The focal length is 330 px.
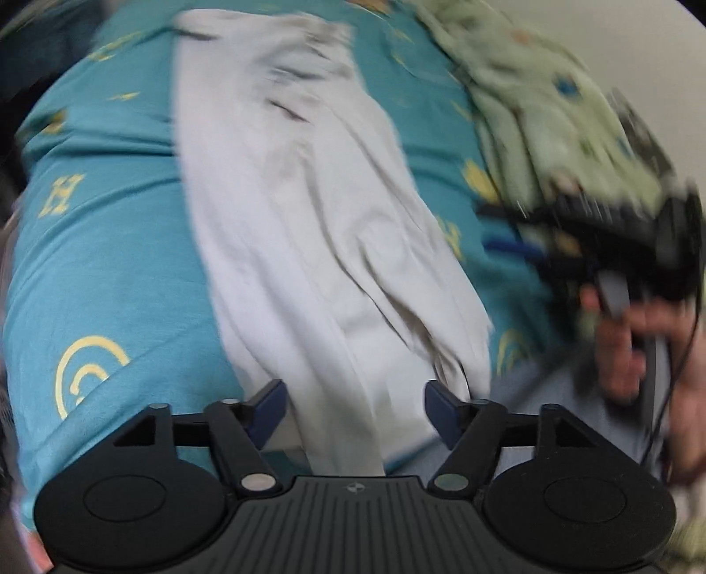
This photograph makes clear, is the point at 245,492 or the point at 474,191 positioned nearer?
the point at 245,492

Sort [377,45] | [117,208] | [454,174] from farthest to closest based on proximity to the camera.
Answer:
1. [377,45]
2. [454,174]
3. [117,208]

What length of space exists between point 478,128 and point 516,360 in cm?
42.4

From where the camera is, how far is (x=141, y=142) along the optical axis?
23.7 cm

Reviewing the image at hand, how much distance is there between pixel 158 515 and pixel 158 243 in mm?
233

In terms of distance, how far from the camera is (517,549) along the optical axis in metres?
0.039

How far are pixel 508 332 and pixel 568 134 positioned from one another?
31.3 centimetres

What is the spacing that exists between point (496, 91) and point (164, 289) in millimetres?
624

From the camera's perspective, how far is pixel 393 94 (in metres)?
0.431

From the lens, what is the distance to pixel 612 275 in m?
0.192

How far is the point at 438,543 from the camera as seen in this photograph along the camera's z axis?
0.043 meters

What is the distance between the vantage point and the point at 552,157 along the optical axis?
0.362 m

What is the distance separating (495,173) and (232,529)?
0.549 m

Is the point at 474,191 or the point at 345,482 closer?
the point at 345,482

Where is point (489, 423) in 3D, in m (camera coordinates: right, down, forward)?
(0.038, 0.033, 0.084)

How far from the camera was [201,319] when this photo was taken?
0.712 feet

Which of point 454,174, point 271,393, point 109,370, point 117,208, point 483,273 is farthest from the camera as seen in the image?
point 454,174

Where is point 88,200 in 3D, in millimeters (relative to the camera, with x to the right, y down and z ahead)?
(-243, -97, 212)

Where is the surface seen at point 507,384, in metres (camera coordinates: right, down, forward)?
(0.136, 0.070, 0.268)

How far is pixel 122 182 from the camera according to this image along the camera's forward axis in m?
0.229

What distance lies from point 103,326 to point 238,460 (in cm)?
19.9

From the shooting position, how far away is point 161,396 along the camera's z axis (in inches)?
7.49

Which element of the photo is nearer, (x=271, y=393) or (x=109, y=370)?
(x=271, y=393)
